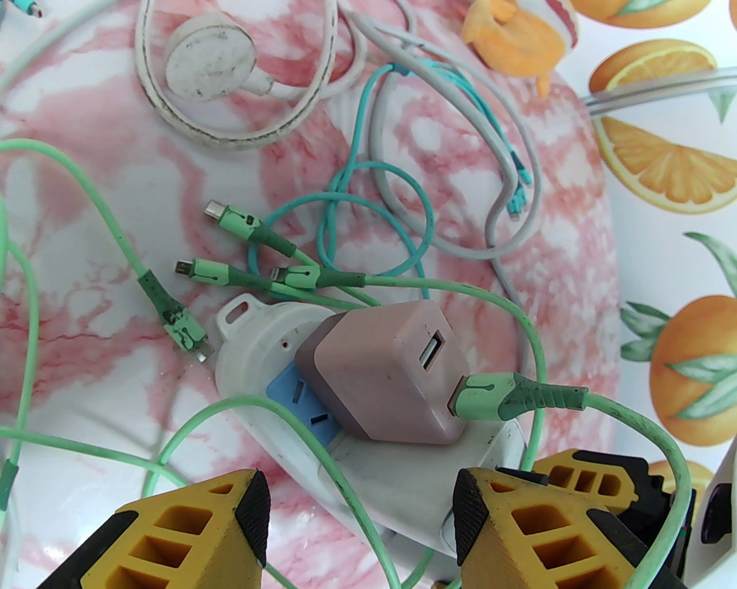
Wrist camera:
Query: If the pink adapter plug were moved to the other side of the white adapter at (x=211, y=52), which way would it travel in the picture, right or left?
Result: left
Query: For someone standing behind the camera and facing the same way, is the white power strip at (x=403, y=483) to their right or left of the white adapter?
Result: right
